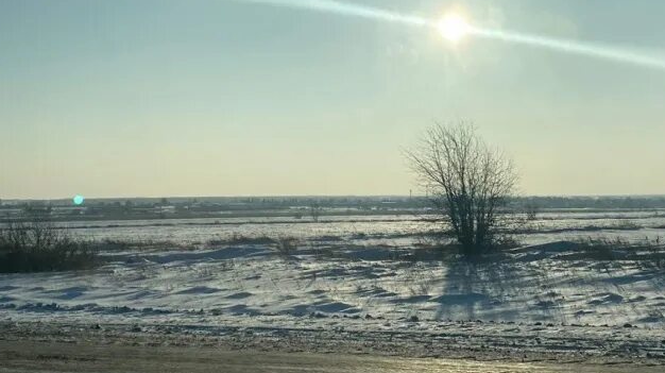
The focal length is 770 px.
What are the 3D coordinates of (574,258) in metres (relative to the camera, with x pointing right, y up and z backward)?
(8.84, -2.63, -29.87)

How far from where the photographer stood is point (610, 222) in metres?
72.0

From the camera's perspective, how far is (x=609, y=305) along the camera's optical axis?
1801 cm

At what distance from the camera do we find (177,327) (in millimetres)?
14965

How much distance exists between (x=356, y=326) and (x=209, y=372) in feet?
16.1

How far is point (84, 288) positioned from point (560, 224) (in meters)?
51.6

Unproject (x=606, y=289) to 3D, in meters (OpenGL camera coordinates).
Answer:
(6.89, -2.59, -20.70)

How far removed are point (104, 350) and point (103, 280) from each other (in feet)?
44.3

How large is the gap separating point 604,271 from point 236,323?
44.4ft

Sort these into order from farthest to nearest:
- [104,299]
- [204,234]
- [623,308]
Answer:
[204,234] > [104,299] > [623,308]

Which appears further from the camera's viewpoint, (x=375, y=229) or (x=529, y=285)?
(x=375, y=229)

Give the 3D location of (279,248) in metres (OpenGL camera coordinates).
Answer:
(-2.63, -3.05, -38.49)

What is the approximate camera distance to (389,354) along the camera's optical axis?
12015 mm

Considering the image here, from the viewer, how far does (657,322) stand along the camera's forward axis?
15.5m

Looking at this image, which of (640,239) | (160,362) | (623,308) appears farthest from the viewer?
(640,239)

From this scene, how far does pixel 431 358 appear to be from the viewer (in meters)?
11.6

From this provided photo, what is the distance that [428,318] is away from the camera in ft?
53.9

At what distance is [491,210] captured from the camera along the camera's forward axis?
3438 cm

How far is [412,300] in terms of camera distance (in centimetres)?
1961

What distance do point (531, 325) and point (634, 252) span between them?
17510mm

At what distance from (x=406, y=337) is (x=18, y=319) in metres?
8.43

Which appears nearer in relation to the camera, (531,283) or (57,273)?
(531,283)

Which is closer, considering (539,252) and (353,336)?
(353,336)
